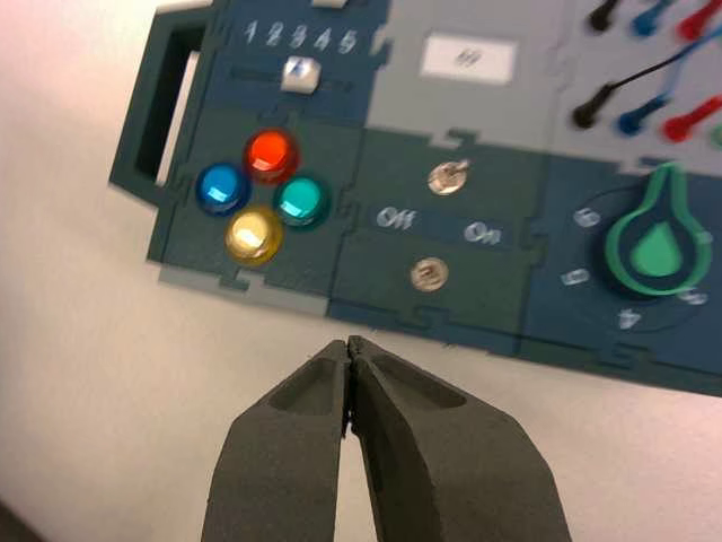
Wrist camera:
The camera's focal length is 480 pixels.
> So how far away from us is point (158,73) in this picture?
28.9 centimeters.
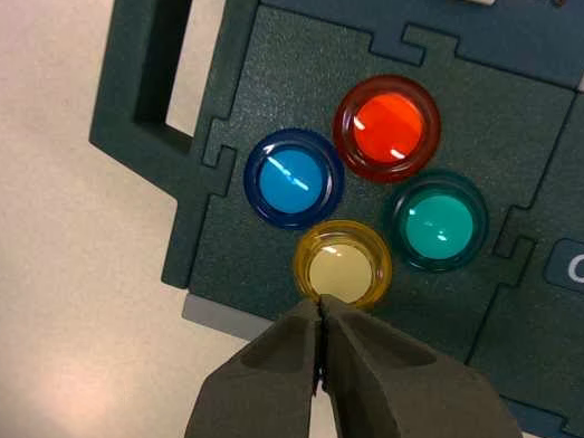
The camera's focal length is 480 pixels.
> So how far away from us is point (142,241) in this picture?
26.2 centimeters.
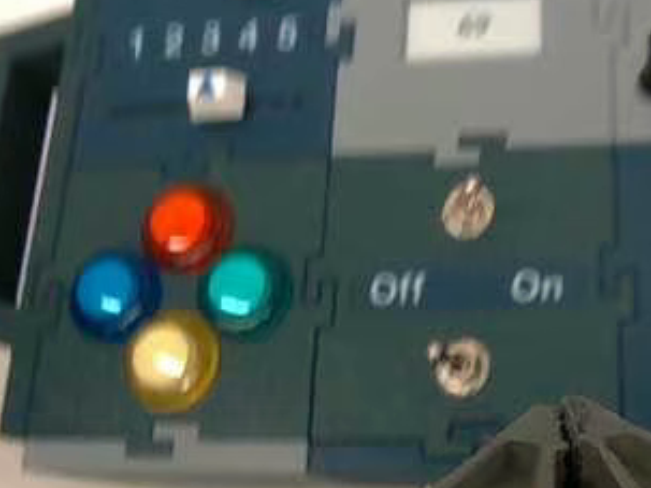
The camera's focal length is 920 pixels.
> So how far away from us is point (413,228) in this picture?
30.6 centimeters.
